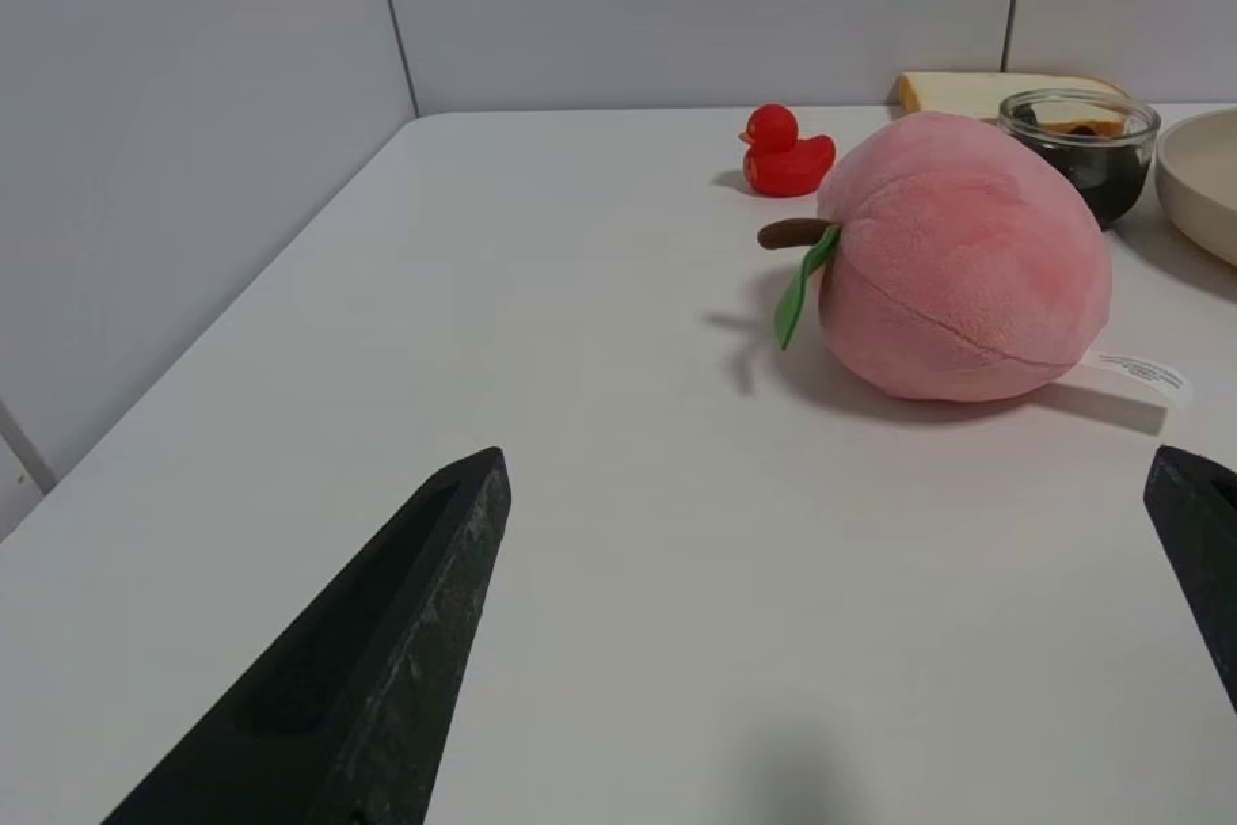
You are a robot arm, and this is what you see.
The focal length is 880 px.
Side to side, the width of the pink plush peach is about 96 millimetres.
